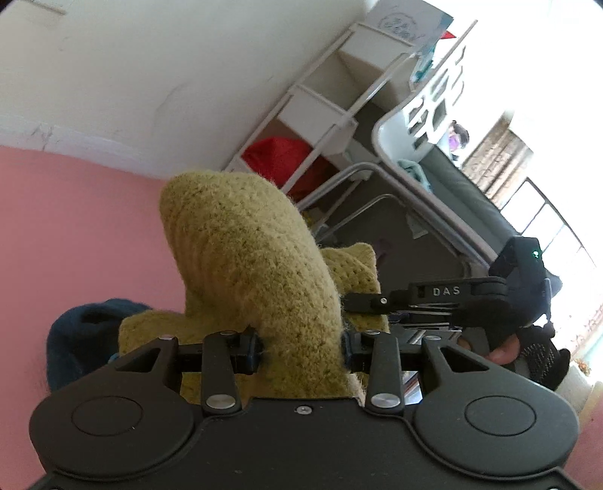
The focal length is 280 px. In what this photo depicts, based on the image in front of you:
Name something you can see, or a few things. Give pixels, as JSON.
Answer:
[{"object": "olive-green knitted sweater", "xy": [249, 264]}]

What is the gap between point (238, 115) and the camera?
0.657 m

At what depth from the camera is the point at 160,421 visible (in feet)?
0.163

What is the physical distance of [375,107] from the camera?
0.878 m

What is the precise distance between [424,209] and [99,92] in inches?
26.19

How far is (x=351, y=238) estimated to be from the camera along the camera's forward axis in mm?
922

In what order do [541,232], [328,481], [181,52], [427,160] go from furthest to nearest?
[541,232] > [427,160] > [181,52] > [328,481]

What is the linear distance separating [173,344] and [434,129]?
3.033 feet

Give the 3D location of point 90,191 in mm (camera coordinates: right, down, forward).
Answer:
(-400, -117, 403)

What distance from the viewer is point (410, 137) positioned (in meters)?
0.684

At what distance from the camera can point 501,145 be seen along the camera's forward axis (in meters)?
2.923

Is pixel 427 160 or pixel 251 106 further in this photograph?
pixel 427 160

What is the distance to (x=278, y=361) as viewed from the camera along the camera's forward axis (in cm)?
10.4

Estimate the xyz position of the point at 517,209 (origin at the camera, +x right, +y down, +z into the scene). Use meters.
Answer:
(2.839, -0.620, 3.030)

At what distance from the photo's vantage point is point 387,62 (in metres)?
0.582

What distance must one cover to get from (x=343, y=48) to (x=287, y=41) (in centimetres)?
17.5

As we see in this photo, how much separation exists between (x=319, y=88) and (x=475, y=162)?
131.98 inches

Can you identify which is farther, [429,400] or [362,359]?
[362,359]
